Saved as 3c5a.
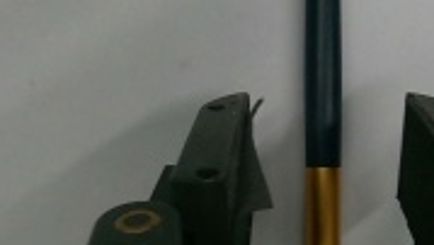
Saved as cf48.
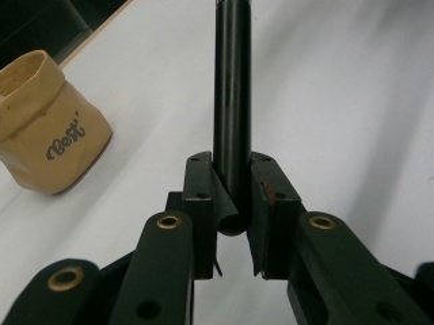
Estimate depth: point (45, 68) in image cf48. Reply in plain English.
18.8 cm from the camera.

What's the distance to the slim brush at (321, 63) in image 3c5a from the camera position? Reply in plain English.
Roughly 11.2 cm.

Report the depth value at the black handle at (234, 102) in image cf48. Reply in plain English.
The black handle at (234, 102) in image cf48 sits about 9.9 cm away.

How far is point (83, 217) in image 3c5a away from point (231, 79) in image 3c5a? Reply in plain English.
I get 4.3 cm.

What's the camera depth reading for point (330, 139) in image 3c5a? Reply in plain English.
Close to 11.1 cm.

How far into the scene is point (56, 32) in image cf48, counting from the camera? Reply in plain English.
Looks like 151.6 cm.

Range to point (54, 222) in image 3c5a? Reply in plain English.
Somewhere near 11.5 cm.

